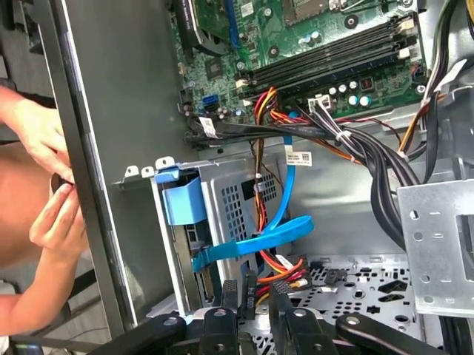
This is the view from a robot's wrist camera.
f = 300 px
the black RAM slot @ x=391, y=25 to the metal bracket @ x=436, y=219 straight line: 0.18 meters.
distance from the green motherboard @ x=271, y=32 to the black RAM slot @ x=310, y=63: 0.06 meters.
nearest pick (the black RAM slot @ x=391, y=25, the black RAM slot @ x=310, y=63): The black RAM slot @ x=391, y=25.
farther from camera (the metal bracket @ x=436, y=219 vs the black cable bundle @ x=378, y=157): The black cable bundle.
